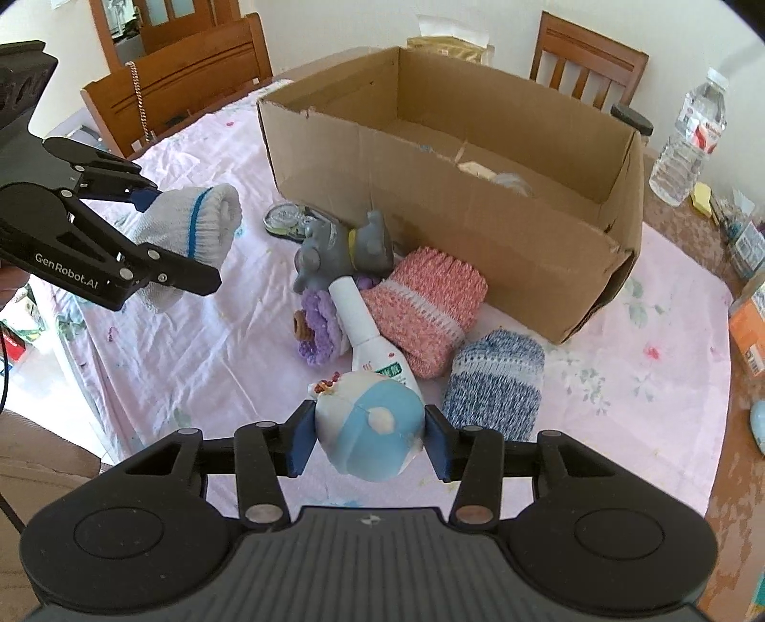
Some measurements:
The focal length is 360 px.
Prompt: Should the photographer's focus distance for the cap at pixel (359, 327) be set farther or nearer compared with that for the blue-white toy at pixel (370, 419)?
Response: farther

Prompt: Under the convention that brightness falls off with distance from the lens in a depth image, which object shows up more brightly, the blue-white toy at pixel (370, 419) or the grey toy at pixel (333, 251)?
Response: the blue-white toy

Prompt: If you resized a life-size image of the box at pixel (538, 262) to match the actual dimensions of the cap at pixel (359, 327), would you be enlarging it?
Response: no

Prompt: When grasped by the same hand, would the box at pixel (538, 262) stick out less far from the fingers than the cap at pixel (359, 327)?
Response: no

